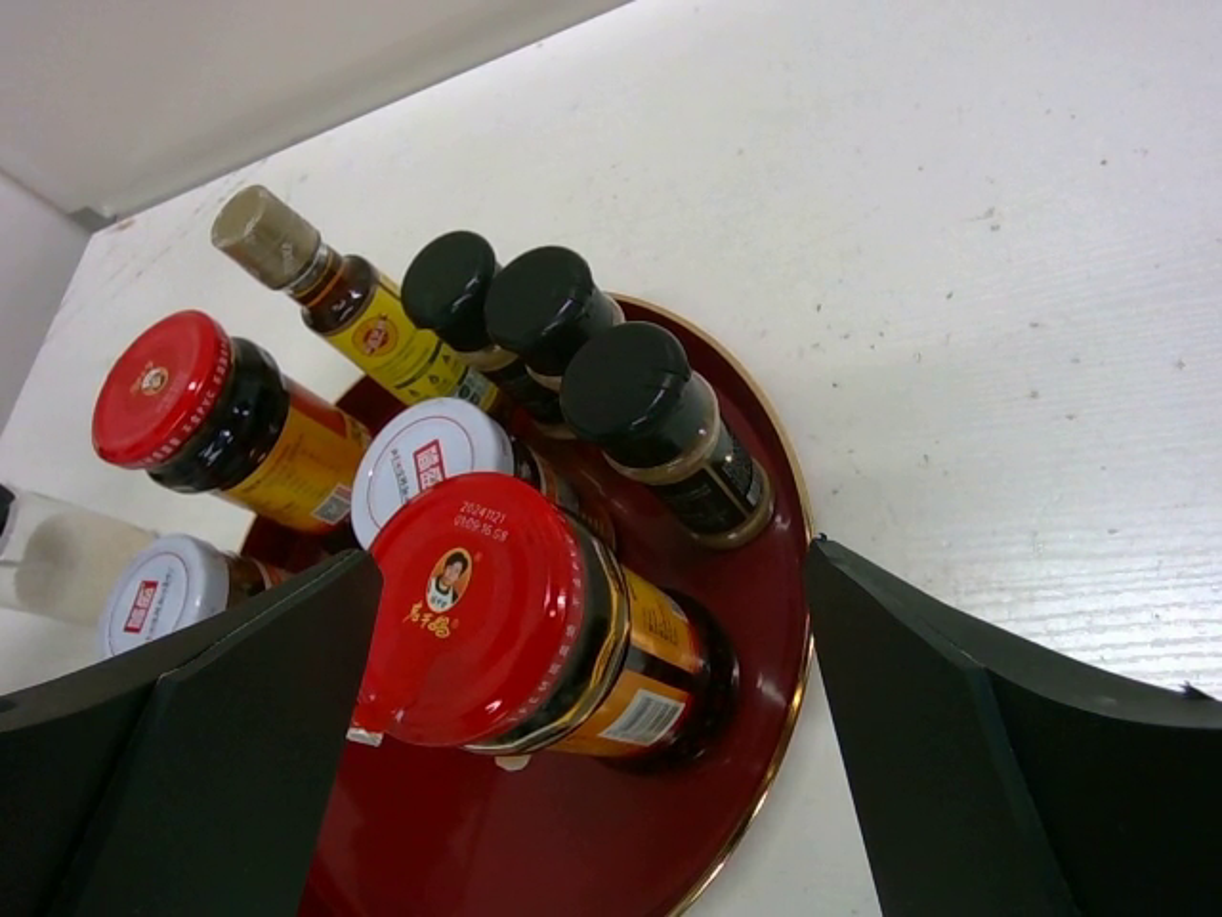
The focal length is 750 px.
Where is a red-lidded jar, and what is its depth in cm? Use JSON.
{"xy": [520, 644], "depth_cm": 16.2}
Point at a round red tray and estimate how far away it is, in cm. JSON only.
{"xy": [430, 831], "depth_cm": 30.6}
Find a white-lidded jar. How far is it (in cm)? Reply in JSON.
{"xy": [443, 438], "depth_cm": 25.5}
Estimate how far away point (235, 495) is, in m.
0.301
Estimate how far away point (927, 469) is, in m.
0.279
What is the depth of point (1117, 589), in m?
0.237
